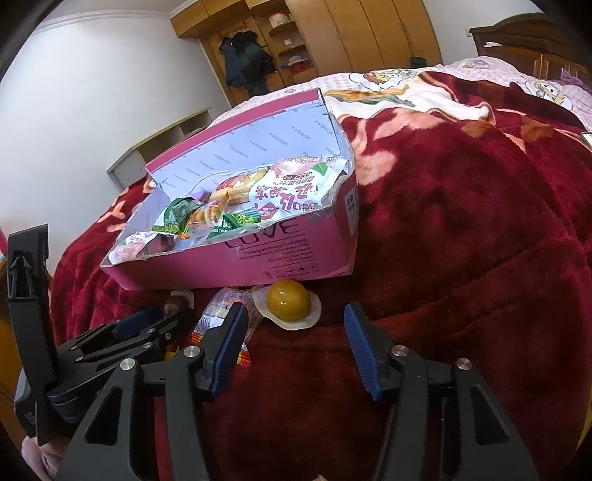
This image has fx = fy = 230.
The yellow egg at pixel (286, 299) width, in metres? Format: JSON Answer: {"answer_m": 0.027}
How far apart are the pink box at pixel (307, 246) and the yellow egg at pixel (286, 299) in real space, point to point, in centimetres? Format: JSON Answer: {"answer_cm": 3.3}
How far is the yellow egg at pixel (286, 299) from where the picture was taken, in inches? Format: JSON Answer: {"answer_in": 5.0}
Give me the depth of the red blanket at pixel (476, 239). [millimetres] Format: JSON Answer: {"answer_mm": 94}
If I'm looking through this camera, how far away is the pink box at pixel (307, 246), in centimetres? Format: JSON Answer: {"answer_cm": 12.3}
